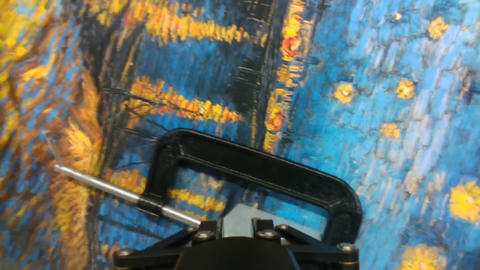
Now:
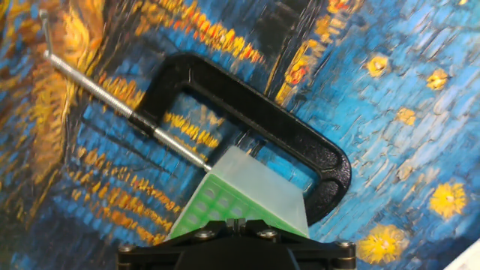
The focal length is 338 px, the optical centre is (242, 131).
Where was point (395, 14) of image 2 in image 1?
[343, 45]
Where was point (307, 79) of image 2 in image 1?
[286, 122]
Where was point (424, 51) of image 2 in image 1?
[383, 67]
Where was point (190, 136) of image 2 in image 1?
[198, 206]
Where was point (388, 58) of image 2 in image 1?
[351, 84]
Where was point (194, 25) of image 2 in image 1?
[175, 106]
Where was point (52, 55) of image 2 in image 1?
[63, 167]
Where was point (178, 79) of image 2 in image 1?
[173, 155]
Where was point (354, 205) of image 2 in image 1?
[375, 233]
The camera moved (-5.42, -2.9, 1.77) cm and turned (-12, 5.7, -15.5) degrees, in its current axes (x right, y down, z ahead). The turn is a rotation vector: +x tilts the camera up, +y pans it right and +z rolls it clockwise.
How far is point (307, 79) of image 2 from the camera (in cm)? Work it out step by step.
In image 1: (286, 122)
Lens distortion: small
Corrected for the turn = (286, 122) rotated by (12, -5.7, 15.5) degrees = (264, 59)
Disparity in x = 264 - 307 = -43 px
Pixels from centre = 264 - 242 = 22 px
Depth = (focal length * move right - pixels from centre * move ahead) / disparity = (338 * (-5.42) - 22 * 1.77) / (-43) = (-1831.96 - 38.94) / (-43) = -1870.9 / (-43) = 43.5 cm
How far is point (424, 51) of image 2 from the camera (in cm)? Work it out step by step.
In image 1: (383, 67)
Lens distortion: small
Corrected for the turn = (383, 67) rotated by (12, -5.7, 15.5) degrees = (373, 32)
Disparity in x = 373 - 424 = -51 px
Pixels from centre = 373 - 242 = 131 px
Depth = (focal length * move right - pixels from centre * move ahead) / disparity = (338 * (-5.42) - 131 * 1.77) / (-51) = (-1831.96 - 231.87) / (-51) = -2063.83 / (-51) = 40.5 cm
